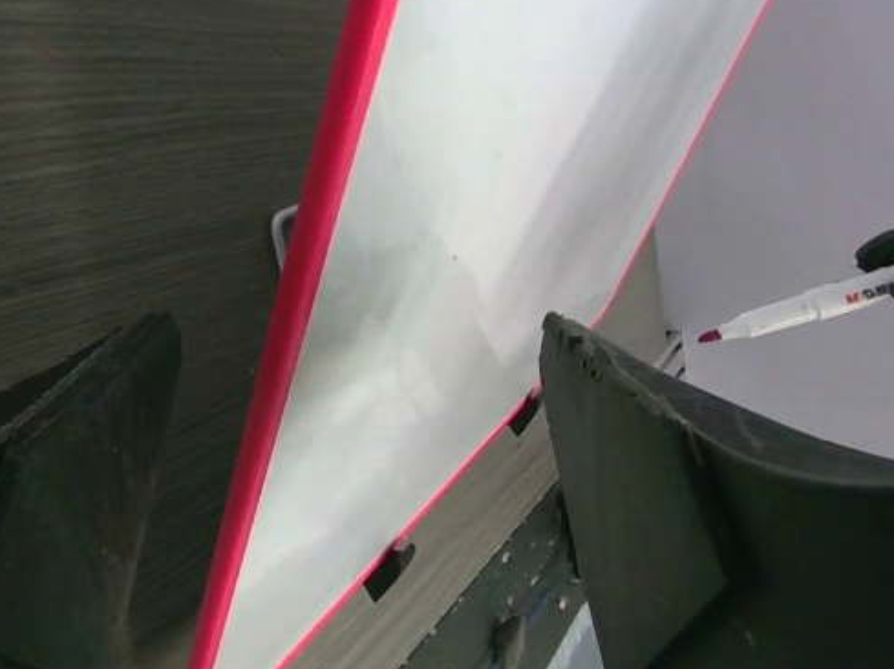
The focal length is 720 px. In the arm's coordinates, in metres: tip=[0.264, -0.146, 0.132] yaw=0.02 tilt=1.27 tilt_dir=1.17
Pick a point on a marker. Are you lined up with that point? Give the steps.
Marker: at (840, 298)
Spot straight below the gripper: (348, 327)
Gap right in the picture ≈ 0.141 m
Gap up in the picture ≈ 0.012 m
Picture right, in the arm's axes = (cos(yaw), sin(yaw)) = (cos(0.02), sin(0.02)) = (1.000, 0.020)
Picture up, in the arm's axes = (-sin(yaw), cos(yaw)) = (-0.020, 1.000)
Move = gap right * picture right + gap up * picture up = 0.141 * (1.000, 0.020) + 0.012 * (-0.020, 1.000) = (0.141, 0.015) m
New position = tip + move = (0.264, -0.146) + (0.141, 0.015) = (0.405, -0.131) m
Length of the move = sqrt(0.141^2 + 0.015^2) = 0.142 m
Lined up (within 0.02 m)? 0.142 >= 0.02, so no
